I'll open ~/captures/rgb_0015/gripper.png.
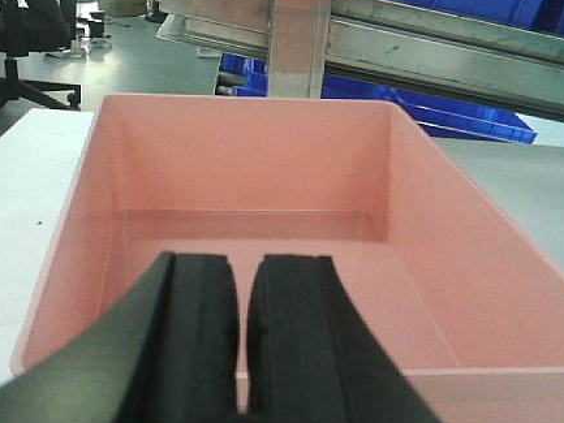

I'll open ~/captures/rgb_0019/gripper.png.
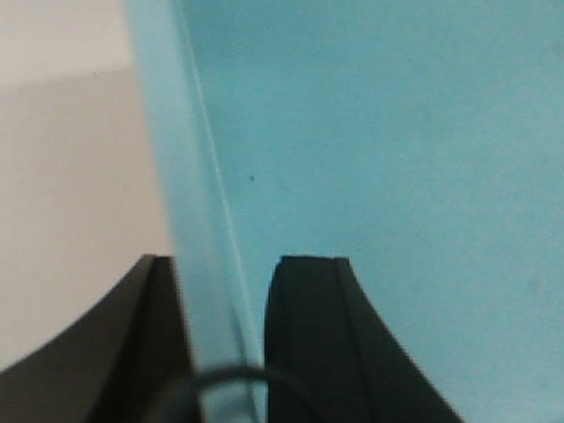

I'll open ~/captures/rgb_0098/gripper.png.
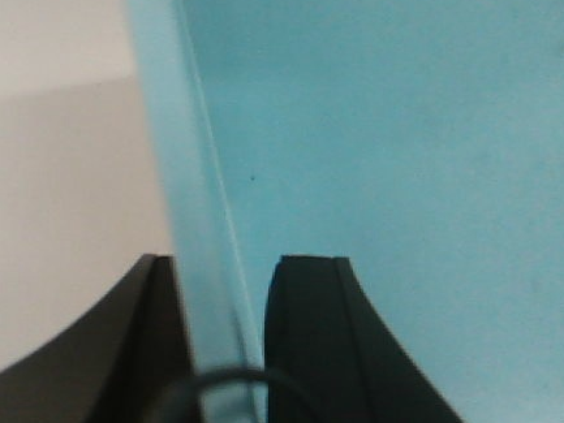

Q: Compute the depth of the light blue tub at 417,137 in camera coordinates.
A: 195 millimeters.
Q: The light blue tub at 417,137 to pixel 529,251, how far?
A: 49 millimeters.
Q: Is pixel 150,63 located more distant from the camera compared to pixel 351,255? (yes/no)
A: No.
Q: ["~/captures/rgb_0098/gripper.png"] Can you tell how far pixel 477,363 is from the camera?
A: 207 millimeters.
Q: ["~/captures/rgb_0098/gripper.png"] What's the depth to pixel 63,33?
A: 251 millimeters.
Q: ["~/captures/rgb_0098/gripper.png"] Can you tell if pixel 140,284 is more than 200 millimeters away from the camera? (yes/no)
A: No.
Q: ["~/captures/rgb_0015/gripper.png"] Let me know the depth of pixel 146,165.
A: 527 millimeters.
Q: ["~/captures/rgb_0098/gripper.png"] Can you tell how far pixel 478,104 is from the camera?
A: 196 millimeters.
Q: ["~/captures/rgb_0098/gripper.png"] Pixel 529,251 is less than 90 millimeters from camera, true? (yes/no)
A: No.
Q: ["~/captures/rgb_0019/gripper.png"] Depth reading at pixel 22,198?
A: 271 millimeters.
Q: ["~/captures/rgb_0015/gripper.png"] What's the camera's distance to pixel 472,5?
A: 801 millimeters.
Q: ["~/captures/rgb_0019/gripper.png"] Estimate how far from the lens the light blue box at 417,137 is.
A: 194 millimeters.
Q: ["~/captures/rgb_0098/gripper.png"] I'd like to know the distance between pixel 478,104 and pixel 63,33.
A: 162 millimeters.
